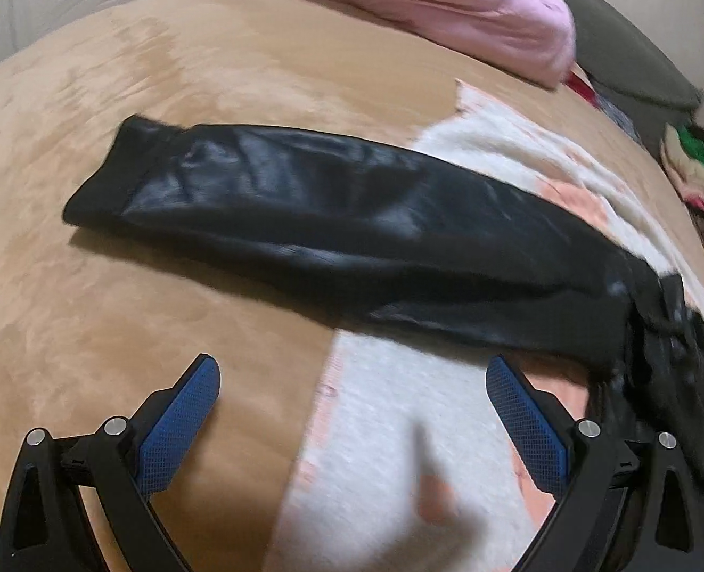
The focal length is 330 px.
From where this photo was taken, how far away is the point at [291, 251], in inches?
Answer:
6 inches
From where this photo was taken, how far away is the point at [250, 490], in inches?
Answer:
4 inches
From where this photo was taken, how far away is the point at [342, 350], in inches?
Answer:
6 inches
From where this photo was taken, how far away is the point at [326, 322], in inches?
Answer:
7 inches
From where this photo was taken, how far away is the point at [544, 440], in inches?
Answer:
3 inches
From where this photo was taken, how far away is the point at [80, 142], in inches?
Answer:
7 inches
